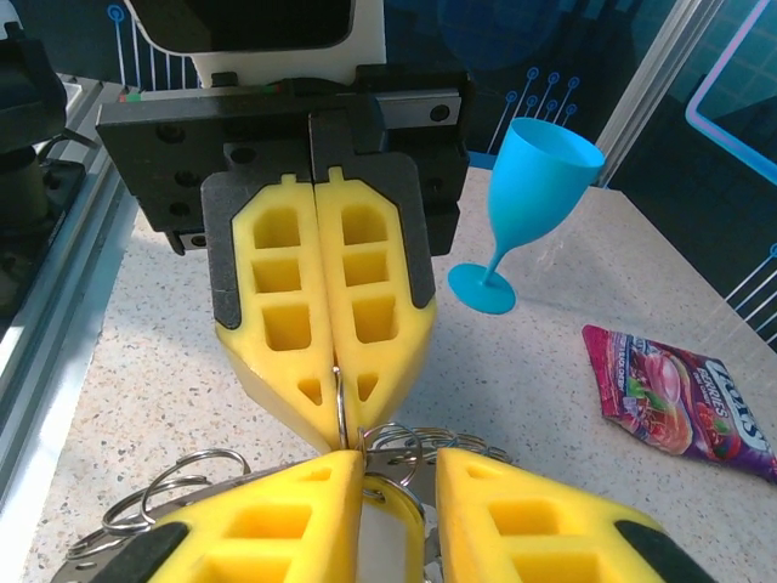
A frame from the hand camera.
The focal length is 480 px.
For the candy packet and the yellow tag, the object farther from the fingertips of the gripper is the candy packet.
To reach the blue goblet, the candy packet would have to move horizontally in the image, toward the left.
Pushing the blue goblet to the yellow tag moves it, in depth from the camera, closer
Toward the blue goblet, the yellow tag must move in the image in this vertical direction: up.
